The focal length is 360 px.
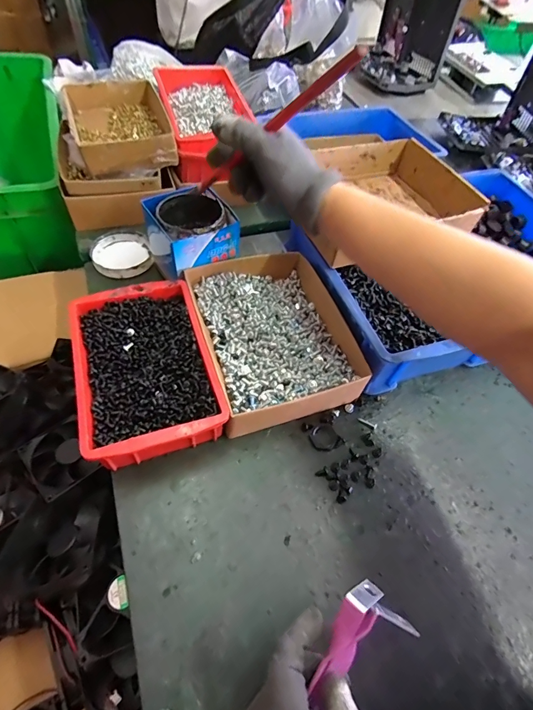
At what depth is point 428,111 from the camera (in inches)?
40.87

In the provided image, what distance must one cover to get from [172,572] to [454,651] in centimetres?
24.8

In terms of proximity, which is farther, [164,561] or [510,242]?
[510,242]

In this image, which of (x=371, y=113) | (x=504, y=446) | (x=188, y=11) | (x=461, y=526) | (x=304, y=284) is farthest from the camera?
(x=188, y=11)

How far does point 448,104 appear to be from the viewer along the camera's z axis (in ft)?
3.36

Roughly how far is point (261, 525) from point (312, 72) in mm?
916

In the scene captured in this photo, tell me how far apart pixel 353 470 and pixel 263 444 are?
3.90 inches

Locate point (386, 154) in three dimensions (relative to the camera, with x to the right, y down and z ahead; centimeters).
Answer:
(17.7, -29.7, 53.9)

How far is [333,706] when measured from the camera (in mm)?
229

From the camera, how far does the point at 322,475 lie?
0.38m

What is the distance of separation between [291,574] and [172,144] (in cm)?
56.5

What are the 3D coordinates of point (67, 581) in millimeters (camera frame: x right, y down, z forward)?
(-199, 227, 364)

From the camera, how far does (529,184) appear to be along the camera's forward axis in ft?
2.32

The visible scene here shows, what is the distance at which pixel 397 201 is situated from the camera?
0.53m

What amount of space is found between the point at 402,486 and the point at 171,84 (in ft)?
2.40

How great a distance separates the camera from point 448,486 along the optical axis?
0.39m

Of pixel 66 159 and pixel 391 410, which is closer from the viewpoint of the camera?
pixel 391 410

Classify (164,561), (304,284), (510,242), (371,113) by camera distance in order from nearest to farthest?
(164,561)
(304,284)
(510,242)
(371,113)

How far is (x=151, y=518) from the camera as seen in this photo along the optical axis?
343mm

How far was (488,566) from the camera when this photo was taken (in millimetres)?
346

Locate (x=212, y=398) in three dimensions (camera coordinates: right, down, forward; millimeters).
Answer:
(-53, 43, 360)

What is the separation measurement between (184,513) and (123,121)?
59.2cm

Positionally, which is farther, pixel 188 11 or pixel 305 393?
pixel 188 11
